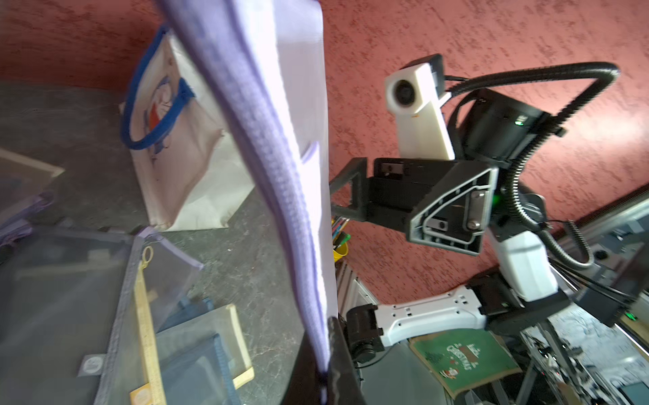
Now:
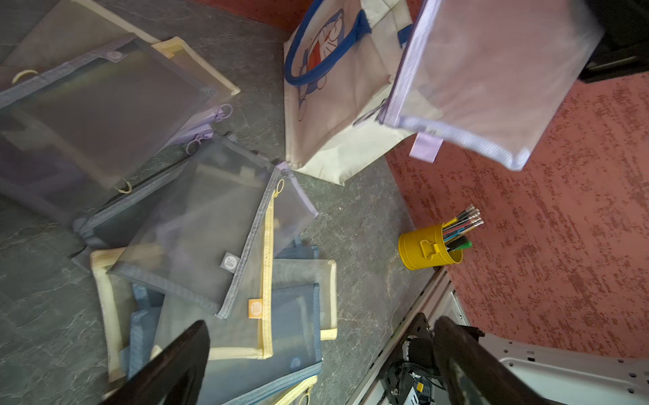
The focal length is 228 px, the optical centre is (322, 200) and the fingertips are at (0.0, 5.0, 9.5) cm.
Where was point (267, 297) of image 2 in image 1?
[155, 378]
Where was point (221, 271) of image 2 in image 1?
[84, 380]
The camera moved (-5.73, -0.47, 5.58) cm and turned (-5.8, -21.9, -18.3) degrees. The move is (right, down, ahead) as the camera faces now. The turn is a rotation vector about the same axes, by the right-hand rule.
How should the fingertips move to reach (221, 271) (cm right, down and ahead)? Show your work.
Match in image 1: (84, 380)
Lens distortion: small
With the camera's turn undone = (84, 380) rotated by (5.8, 21.9, 18.3) degrees = (199, 260)
Parallax in x = 199 - 221 = -22 px
Pixels from centre = 199 - 322 = -123 px
Depth = (focal length × move right - pixels from centre × move ahead) / parallax = (228 × (-5.73) - (-123) × 5.58) / (-22) = (-1306.44 - (-686.34)) / (-22) = -620.1 / (-22) = 28.2 cm
Right of the camera ≈ -12.4 cm
Down from the camera ≈ 8.2 cm
From the fingertips = (right, down, depth) - fingertips = (-12.4, 8.2, 28.2) - (0.0, 5.0, 9.5) = (-12.4, 3.2, 18.7) cm
Between the fingers? no
